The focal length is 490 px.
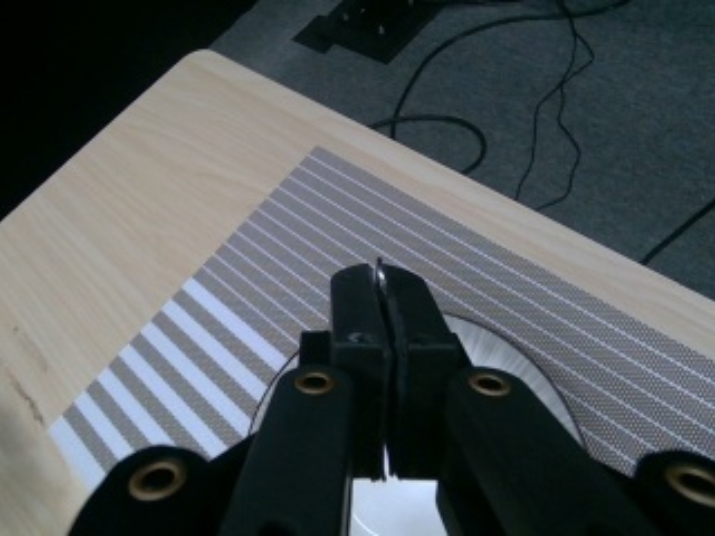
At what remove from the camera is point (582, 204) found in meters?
1.14

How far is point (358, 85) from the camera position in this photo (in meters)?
1.42

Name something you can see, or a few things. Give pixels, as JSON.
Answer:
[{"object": "thin metal handle", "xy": [383, 275]}]

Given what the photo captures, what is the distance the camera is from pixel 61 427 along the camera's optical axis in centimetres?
33.4

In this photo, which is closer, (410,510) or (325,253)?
(410,510)

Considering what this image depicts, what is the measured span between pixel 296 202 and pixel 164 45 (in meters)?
1.12

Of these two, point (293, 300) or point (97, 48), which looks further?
point (97, 48)

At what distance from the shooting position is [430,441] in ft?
0.26

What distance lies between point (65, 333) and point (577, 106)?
1.27 meters

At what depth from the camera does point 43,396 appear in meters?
0.35

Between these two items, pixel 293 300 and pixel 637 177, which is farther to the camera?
pixel 637 177

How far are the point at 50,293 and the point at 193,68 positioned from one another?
0.875 feet

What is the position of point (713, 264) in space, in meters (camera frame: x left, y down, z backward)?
(-0.718, -0.007, -1.030)

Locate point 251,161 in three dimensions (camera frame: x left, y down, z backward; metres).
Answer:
(0.093, -0.093, -0.420)

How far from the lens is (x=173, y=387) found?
33.5cm

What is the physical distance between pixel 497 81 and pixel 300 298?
119.5cm

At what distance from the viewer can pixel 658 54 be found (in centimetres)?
129.3

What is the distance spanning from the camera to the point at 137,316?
1.203 feet
